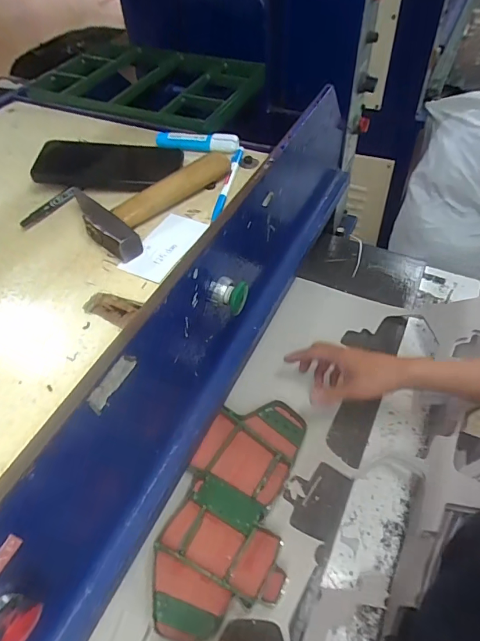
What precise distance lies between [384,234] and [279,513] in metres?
1.323

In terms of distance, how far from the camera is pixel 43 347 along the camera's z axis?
1.135ft

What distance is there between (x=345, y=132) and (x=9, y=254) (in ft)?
2.029

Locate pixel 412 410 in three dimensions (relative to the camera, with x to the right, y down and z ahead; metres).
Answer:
(0.272, 0.142, 0.682)

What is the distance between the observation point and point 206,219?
0.441 meters

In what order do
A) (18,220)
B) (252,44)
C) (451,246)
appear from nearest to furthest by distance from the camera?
(18,220), (252,44), (451,246)

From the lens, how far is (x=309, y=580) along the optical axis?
0.509m

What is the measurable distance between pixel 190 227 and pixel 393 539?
0.466 m

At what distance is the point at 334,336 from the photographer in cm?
75.4

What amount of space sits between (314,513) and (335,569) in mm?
67

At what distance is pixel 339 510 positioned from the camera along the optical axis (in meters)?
0.564

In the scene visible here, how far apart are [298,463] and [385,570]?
0.530 ft

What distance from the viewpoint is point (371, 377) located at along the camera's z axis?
55.0cm

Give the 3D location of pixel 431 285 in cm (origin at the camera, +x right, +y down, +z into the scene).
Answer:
(37.3, -6.8, 84.3)

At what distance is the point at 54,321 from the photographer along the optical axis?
364 millimetres

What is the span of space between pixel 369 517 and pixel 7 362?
1.588ft

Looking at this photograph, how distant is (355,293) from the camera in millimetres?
801

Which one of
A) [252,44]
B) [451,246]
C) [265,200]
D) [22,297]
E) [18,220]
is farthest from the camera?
[451,246]

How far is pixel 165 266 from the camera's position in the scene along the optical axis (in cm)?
40.0

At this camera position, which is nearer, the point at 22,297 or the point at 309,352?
the point at 22,297

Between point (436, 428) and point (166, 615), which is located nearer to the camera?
point (166, 615)

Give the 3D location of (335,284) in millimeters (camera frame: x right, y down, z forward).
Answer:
(179, -69, 817)

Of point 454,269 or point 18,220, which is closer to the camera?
point 18,220
